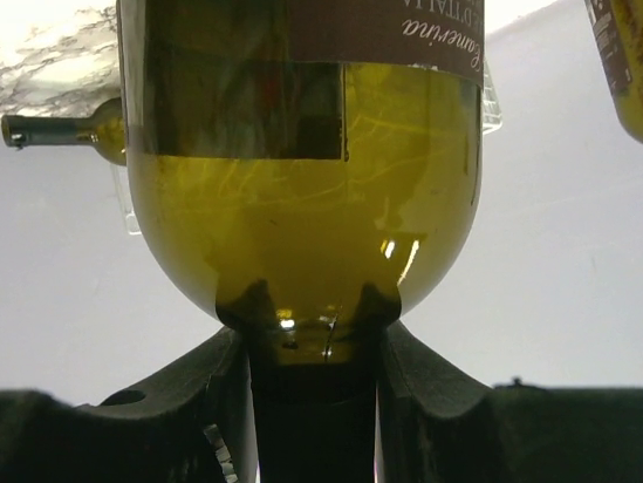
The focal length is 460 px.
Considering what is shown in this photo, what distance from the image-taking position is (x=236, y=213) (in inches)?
3.34

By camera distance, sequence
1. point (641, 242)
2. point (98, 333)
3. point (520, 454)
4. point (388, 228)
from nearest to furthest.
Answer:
point (520, 454) < point (388, 228) < point (641, 242) < point (98, 333)

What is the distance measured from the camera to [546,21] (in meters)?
0.56

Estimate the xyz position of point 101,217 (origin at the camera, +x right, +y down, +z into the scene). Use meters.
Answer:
(-0.300, -0.033, 0.635)

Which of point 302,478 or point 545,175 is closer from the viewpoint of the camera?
point 302,478

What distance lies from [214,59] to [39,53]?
1.343ft

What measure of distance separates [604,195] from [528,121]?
0.432 ft

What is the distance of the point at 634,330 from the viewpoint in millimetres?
540

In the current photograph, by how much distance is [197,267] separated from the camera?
9.2 cm

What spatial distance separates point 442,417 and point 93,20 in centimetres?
42.1

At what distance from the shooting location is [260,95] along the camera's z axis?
0.08 meters

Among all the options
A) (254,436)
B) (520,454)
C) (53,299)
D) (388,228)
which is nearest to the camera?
(520,454)

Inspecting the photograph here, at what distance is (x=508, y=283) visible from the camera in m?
0.62

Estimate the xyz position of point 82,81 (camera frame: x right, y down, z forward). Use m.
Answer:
(-0.239, -0.160, 0.461)

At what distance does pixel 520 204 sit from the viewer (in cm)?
60.0

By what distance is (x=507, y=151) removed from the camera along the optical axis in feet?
1.97

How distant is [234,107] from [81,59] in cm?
42.1

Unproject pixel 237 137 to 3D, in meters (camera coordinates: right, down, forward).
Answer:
(-0.015, -0.018, 0.080)

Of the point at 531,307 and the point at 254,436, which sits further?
the point at 531,307

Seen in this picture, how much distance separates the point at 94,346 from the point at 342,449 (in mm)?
586

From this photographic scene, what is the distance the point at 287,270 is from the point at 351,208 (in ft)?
0.06

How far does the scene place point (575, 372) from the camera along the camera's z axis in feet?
1.90

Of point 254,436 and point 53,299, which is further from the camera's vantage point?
point 53,299
